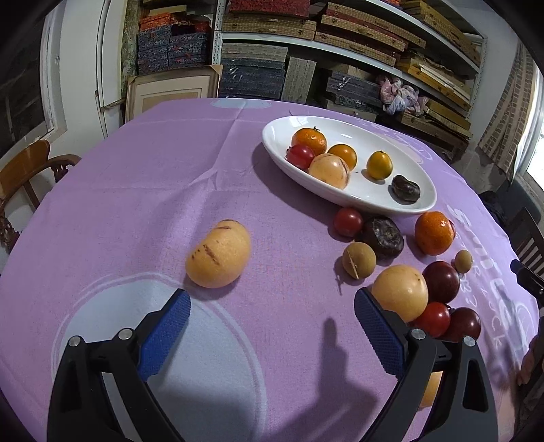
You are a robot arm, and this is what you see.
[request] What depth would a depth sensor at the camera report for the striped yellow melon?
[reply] Looks like 11.8 cm.
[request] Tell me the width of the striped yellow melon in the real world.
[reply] It measures about 3.3 cm.
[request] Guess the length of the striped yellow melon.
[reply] I'd say 4.9 cm.
